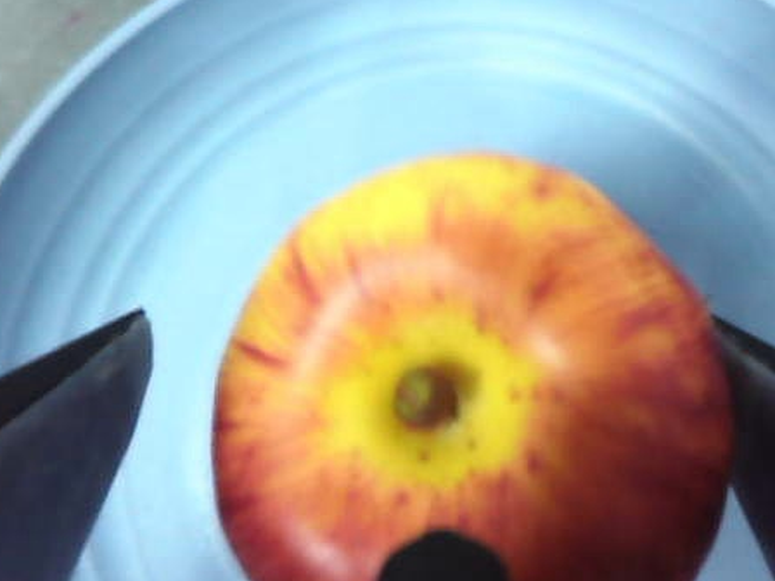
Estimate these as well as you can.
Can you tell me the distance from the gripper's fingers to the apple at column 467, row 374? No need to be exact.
Distance from the claw tips to the apple at column 467, row 374 is estimated at 0.04 meters.
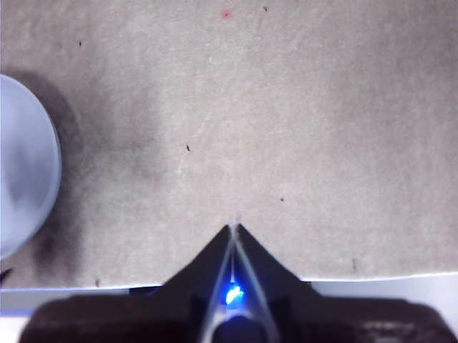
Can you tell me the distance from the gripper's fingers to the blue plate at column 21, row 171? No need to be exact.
Distance from the claw tips to the blue plate at column 21, row 171 is estimated at 0.32 meters.
